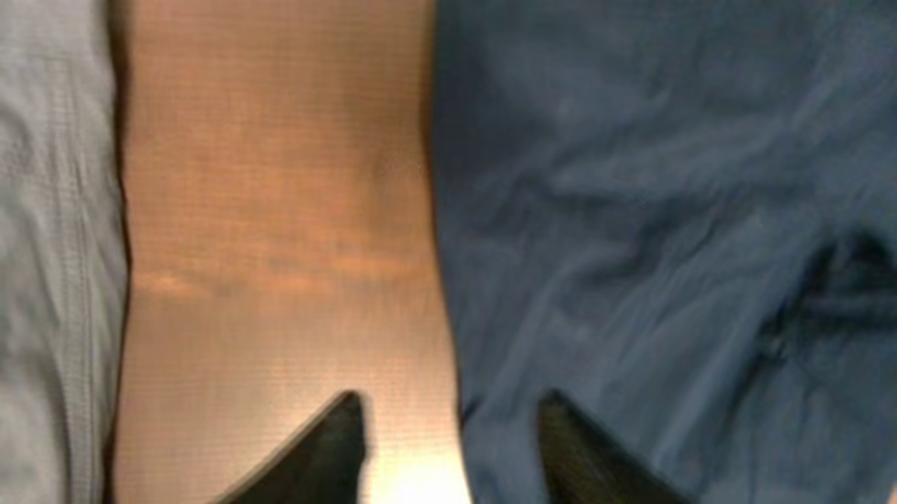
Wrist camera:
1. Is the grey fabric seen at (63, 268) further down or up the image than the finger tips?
up
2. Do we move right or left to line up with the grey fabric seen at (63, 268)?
left
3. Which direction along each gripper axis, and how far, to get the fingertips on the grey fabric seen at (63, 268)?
19.2 cm to the left, 3.3 cm down, 12.6 cm forward
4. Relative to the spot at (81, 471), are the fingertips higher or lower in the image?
higher
